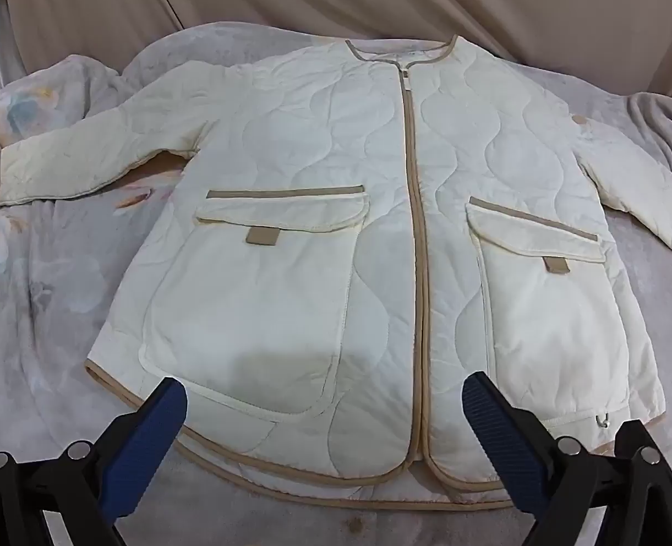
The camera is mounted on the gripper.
How far apart, point to point, are the surface at (483, 344) and the surface at (351, 39), in centimeters? 52.9 centimetres
Give the 3D distance separating the surface at (93, 399) and the surface at (203, 539). Give it in centimeters. 13.6 centimetres
Which of the surface at (443, 499) and the surface at (93, 399) is at the front, depth-wise? the surface at (443, 499)
If you measured straight from the surface at (443, 499) to the surface at (352, 400) with a ruler, what would you get, in centimeters? 7.6 centimetres
